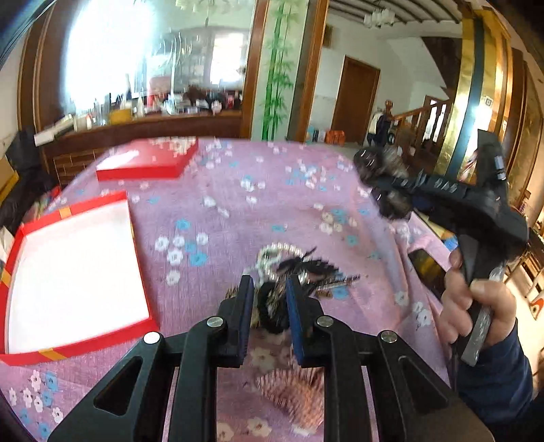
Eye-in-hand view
the spot at pixel (171, 105)-to-spot at pixel (330, 127) depth gap (millimeters): 3317
the spot at pixel (220, 275) camera depth (millimeters): 242
the spot at pixel (227, 271) ↔ the spot at pixel (171, 105) distance (millimeters): 859
measured depth of the spot at pixel (227, 271) (millimeters): 249
